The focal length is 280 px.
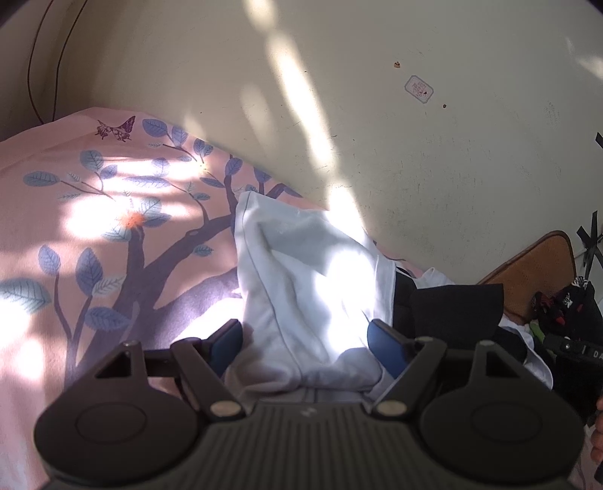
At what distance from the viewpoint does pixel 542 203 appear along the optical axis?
0.32 metres

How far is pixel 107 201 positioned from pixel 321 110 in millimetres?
246

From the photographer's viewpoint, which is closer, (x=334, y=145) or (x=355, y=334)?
(x=355, y=334)

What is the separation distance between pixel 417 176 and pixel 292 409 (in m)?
0.34

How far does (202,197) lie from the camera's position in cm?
25.6

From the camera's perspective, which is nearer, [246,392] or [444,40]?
[246,392]

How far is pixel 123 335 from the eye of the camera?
117 millimetres

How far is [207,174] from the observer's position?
0.30 metres

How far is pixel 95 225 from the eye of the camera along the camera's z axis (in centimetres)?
15.5

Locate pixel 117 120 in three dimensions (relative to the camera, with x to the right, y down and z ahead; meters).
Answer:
(-0.258, -0.187, 0.277)

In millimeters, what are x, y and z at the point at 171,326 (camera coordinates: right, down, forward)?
(-75, 37, 138)

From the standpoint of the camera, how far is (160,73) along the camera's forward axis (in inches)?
10.50

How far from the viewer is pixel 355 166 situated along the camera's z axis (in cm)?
33.1

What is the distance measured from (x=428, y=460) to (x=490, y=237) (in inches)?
16.50

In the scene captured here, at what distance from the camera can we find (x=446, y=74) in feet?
0.83

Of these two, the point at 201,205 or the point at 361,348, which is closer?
the point at 361,348

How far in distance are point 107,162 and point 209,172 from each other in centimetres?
12.5

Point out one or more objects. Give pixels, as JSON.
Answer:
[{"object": "pink bedsheet", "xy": [45, 234]}]
